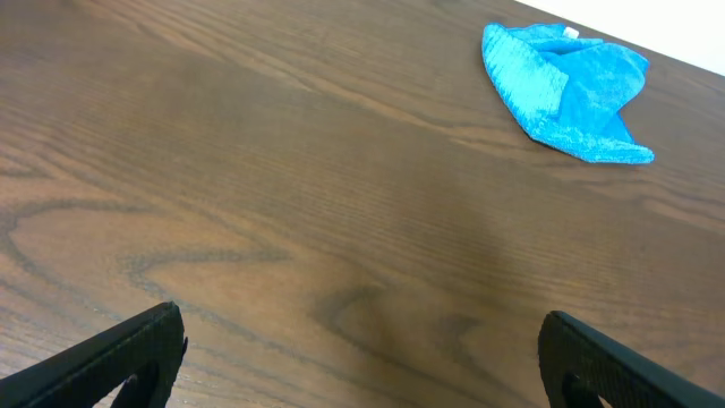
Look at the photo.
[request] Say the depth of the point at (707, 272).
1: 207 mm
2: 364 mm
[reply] 2
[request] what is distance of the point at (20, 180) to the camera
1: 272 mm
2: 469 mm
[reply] 1
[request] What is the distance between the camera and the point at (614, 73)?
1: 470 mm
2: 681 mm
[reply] 1
